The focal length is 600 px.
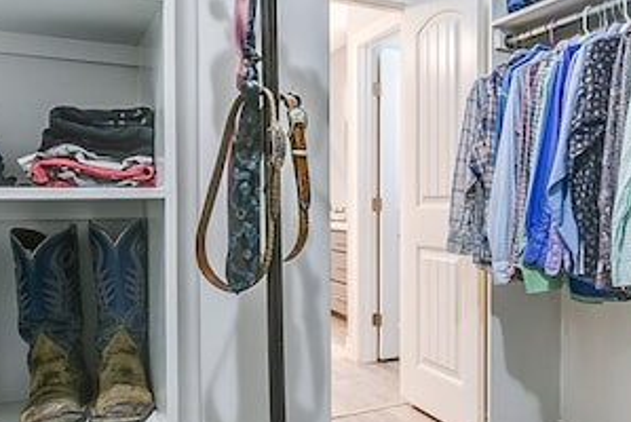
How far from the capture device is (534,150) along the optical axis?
1669mm

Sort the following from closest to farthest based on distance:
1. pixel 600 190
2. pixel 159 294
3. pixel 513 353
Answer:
1. pixel 159 294
2. pixel 600 190
3. pixel 513 353

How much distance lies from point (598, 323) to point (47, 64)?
6.54ft

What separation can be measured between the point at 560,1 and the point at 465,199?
71 centimetres

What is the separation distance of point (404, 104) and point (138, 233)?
6.20 feet

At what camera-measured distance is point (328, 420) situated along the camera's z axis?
1.61 meters

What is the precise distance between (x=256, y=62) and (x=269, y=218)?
0.30m

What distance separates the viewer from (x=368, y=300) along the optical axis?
3.85 metres

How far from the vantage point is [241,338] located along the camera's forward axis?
151 centimetres

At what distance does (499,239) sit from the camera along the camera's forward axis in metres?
1.76

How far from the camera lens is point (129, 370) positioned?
118cm

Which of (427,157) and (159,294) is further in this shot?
(427,157)

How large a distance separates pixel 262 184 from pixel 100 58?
49 centimetres

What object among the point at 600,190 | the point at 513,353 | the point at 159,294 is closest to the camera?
the point at 159,294

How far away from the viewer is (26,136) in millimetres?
1334

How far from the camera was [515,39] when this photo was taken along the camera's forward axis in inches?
85.8

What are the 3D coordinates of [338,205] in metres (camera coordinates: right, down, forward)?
(0.22, -0.04, 5.09)

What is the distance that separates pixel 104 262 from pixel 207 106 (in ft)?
1.49

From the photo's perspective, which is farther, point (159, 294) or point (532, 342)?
point (532, 342)

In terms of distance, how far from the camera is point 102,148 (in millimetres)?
1151

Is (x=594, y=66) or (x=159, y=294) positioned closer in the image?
(x=159, y=294)

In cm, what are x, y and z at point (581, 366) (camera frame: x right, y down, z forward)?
(107, 62, 227)

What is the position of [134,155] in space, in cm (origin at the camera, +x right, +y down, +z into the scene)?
(-33, -10, 116)
